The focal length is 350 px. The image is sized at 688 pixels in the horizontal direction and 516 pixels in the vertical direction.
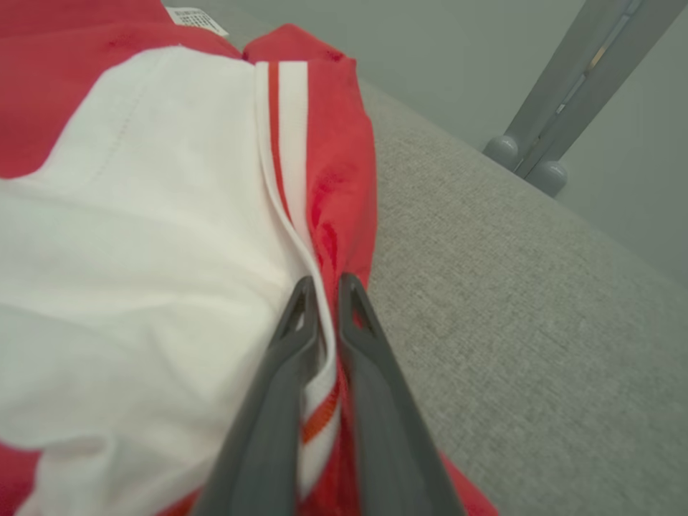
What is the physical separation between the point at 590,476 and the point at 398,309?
0.225 ft

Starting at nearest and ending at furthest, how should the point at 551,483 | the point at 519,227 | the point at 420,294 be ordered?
the point at 551,483 < the point at 420,294 < the point at 519,227

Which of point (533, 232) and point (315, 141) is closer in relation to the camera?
point (315, 141)

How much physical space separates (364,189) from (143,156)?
0.233 feet

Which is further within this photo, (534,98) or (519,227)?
(534,98)

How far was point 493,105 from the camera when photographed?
0.456m

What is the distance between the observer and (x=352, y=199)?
107 mm

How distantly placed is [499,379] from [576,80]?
1.363 ft

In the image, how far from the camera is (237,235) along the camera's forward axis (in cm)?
10.2

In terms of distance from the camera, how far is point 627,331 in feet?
0.464

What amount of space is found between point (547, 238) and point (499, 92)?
351 mm

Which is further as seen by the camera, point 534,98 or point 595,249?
point 534,98

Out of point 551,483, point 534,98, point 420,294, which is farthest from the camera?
point 534,98

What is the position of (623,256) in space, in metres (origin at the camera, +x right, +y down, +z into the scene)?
(0.135, -0.001, 0.179)

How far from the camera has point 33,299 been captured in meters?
0.079

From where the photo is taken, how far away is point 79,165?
0.336 ft

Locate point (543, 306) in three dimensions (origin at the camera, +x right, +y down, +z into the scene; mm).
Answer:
(73, 18, 136)

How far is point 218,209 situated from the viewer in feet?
0.343

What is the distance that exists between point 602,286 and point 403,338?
0.102 meters

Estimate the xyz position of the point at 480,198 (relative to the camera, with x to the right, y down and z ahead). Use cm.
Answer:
(6.4, -2.8, 17.2)

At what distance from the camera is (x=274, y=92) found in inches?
4.63

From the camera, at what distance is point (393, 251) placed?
13.3 cm

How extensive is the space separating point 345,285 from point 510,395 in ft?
0.206
